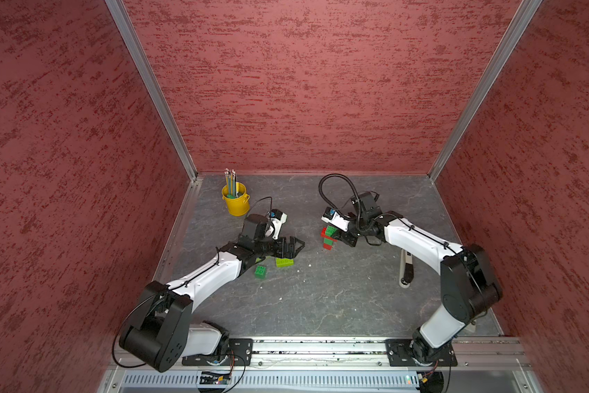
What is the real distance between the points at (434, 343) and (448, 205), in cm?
71.4
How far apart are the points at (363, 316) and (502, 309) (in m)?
0.468
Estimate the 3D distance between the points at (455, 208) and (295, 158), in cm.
74.7
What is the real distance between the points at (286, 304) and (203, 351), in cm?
30.7
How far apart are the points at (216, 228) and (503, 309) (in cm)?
107.5
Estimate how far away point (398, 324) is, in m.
0.816
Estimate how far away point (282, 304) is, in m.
0.850
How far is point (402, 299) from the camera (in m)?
0.862
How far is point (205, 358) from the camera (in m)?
0.693
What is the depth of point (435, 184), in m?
1.265
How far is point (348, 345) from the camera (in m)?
0.779
